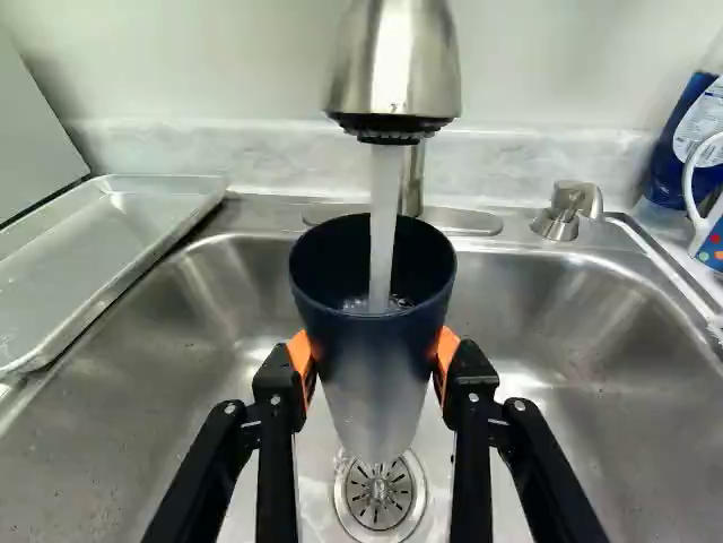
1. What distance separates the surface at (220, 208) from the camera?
about 39.2 cm
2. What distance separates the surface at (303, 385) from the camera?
about 14.1 cm
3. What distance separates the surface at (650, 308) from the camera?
about 26.6 cm
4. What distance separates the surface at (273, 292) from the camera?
about 39.2 cm
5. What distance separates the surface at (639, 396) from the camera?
about 26.9 cm
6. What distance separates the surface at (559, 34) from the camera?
about 29.8 cm
